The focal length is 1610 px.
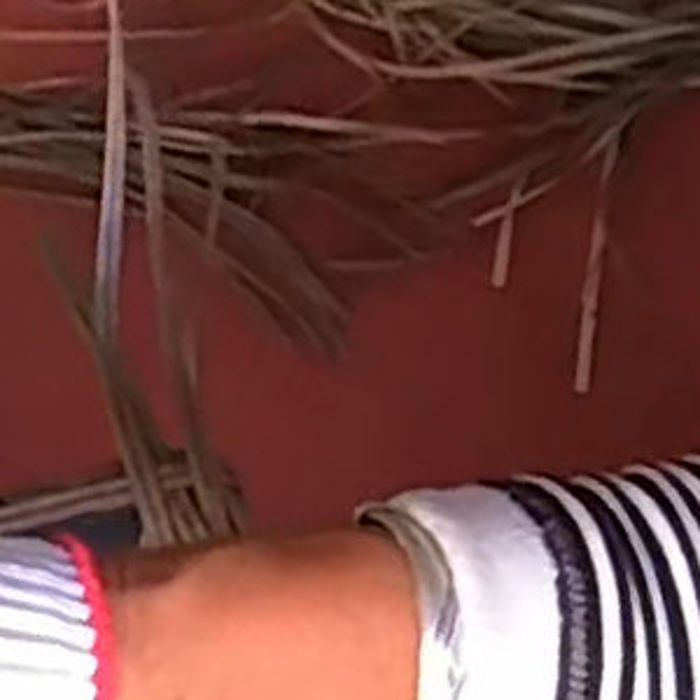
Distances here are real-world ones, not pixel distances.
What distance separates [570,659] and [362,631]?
0.04 m

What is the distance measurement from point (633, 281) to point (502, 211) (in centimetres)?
10.4

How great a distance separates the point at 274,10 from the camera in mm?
1276

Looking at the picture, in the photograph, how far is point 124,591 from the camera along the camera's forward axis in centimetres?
26.5

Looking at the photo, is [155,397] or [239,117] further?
[239,117]

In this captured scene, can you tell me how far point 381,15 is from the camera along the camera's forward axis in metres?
1.26

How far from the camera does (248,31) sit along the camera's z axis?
1.26 m

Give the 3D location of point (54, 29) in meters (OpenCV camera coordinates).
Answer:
(-0.225, -0.244, 1.219)

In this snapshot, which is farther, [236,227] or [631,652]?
[236,227]

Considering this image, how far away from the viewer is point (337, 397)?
1091 millimetres

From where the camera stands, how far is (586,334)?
1115 millimetres

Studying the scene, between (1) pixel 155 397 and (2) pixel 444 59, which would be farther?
(2) pixel 444 59

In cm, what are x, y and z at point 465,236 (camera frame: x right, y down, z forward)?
(8.1, -8.0, 114.1)

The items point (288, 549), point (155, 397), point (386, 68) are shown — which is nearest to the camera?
point (288, 549)

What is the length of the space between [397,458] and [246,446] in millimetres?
105

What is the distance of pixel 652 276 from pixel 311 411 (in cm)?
26.0

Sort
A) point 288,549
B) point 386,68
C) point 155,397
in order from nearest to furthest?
point 288,549 < point 155,397 < point 386,68

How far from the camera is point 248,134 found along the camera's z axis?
3.840 feet

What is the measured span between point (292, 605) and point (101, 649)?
40 mm

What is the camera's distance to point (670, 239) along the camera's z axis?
3.798 ft

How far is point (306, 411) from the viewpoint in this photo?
1.10 metres

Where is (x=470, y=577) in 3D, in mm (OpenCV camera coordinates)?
(22, 42, 296)

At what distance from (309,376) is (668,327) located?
25.2 centimetres
